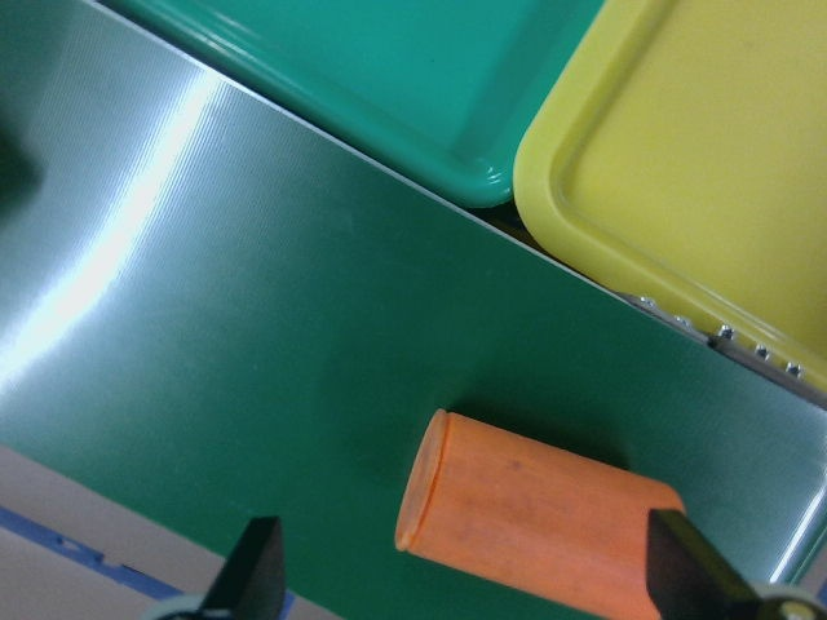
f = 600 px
### How far must I translate sideways so my jaws align with the orange cylinder, in centimetres? Leave out the unit. Count right as positive.
1.6

### How far past the fingertips, in the pointing direction, is the orange cylinder, in centimetres? Leave out the unit.
1.9

